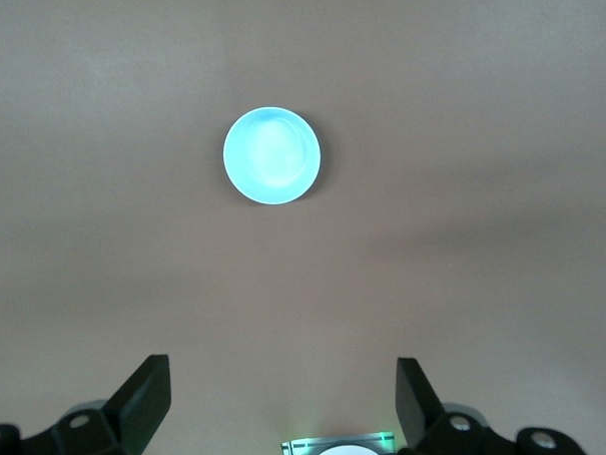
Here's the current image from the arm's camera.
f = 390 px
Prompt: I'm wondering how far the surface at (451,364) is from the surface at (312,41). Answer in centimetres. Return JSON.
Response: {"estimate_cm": 52.6}

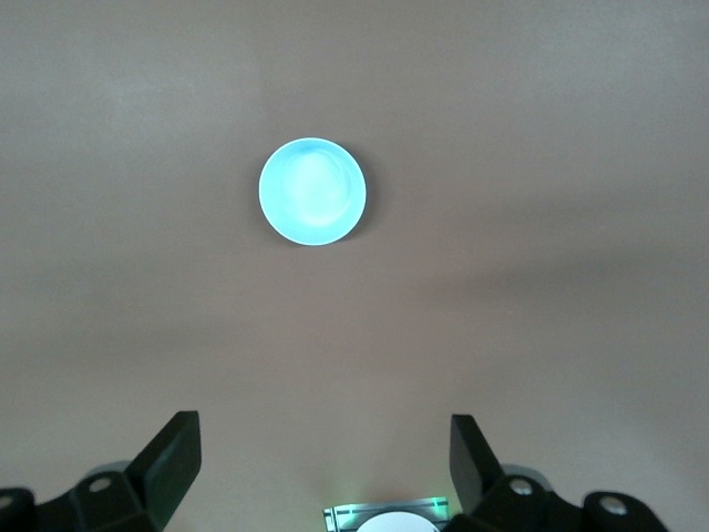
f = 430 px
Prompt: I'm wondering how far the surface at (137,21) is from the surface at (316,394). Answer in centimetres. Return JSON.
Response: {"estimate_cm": 50.7}

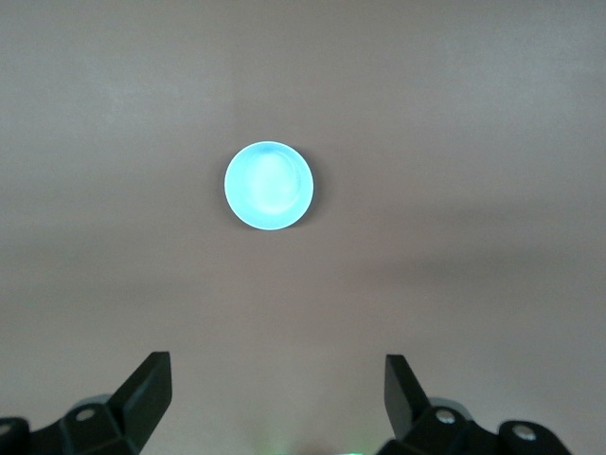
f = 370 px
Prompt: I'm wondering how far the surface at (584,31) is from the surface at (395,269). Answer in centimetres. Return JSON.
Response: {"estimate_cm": 41.0}

